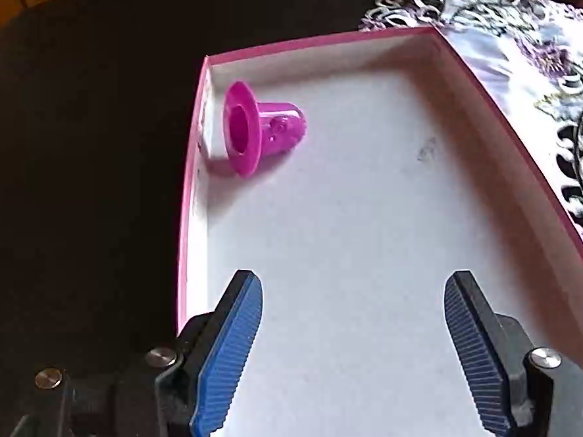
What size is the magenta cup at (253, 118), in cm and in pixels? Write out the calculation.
Physical size ≈ 5.0 cm
Edge pixels: (231, 85), (276, 153)
Size in pixels = √((276 − 231)² + (153 − 85)²) = 82 px
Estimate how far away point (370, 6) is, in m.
0.413
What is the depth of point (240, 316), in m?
0.097
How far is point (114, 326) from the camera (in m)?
0.181
